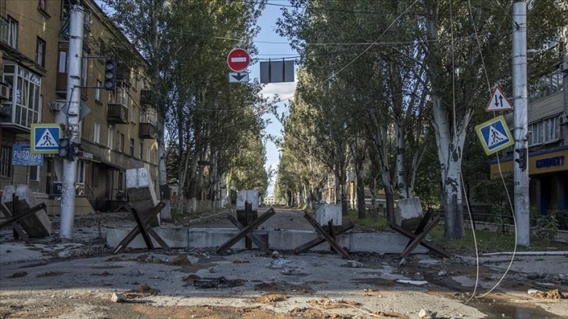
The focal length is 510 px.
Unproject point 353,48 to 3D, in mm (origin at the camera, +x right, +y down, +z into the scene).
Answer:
(2475, -3985, 18359)

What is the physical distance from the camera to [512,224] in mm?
20812

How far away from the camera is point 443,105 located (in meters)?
17.5

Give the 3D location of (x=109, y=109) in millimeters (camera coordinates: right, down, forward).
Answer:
(-12809, -3639, 37625)

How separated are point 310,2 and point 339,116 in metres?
7.46

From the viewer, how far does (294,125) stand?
47875mm

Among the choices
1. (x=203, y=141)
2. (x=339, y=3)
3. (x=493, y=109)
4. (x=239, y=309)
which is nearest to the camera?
(x=239, y=309)

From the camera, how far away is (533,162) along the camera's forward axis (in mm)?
26469

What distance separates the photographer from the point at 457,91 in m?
16.8

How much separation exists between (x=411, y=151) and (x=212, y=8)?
13.4 m

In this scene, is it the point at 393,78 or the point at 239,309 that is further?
the point at 393,78

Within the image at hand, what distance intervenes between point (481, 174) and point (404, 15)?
77.4 feet

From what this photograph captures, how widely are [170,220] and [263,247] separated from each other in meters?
14.7

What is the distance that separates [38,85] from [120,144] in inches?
605

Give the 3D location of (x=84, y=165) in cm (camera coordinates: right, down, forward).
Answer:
(-1306, 38, 3356)

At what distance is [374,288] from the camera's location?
8.65 meters

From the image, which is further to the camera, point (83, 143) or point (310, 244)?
point (83, 143)

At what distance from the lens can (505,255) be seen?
13562 millimetres

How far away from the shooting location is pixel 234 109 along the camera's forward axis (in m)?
34.4

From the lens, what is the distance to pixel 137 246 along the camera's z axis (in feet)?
44.5

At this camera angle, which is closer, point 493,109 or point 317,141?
point 493,109

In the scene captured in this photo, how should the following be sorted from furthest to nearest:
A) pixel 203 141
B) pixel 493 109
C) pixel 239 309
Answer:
pixel 203 141
pixel 493 109
pixel 239 309

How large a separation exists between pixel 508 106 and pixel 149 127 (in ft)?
126
